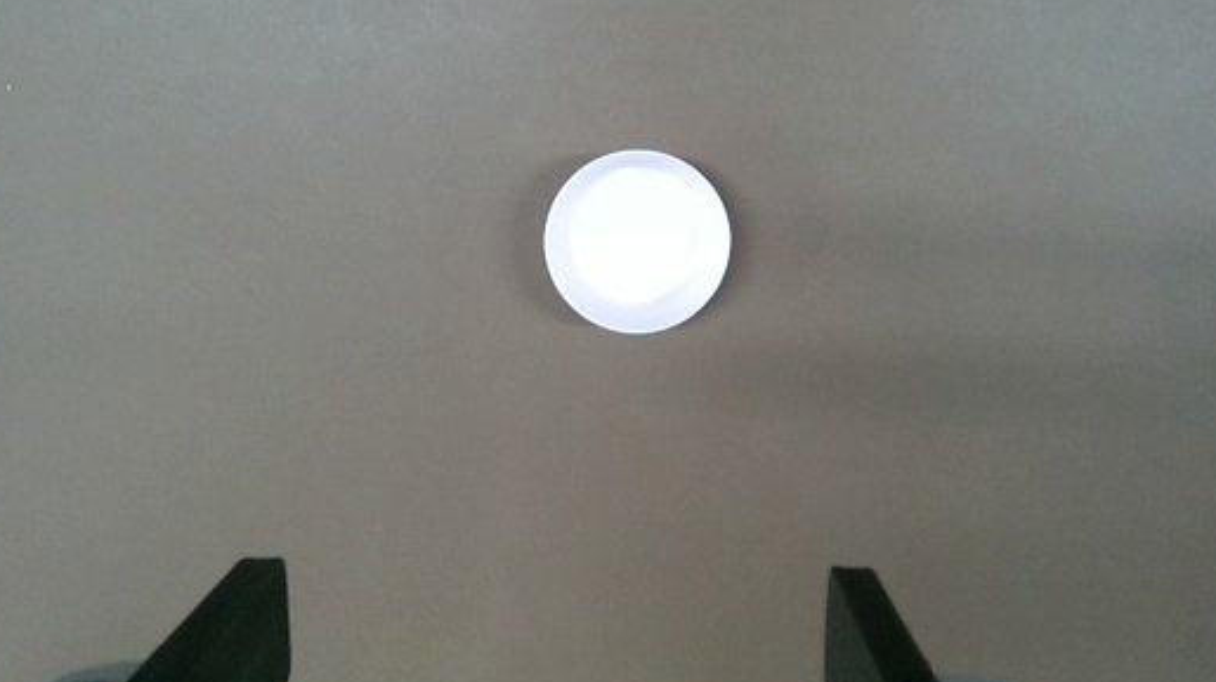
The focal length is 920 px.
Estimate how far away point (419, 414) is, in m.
0.655
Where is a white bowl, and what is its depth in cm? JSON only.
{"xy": [638, 223], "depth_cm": 63.1}
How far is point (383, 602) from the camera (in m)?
0.681
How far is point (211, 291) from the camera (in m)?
0.640
